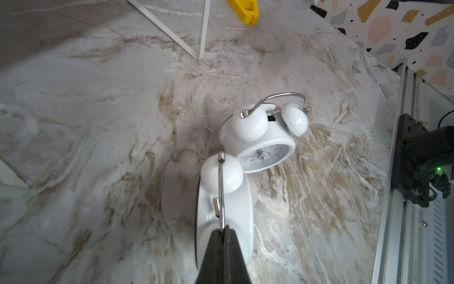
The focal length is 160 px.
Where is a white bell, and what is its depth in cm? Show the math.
Position in the image: (294, 115)
Edges: (284, 104), (305, 131)
Span in pixels = √((305 − 284)² + (131 − 104)²) = 34 px
Physical span ≈ 3.4 cm
Distance from the camera = focal length × physical span ÷ span in pixels = 160 × 3.4 ÷ 34 = 16.0 cm
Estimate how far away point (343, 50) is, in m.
0.415
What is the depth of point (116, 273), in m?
0.159
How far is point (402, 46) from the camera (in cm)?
44.6
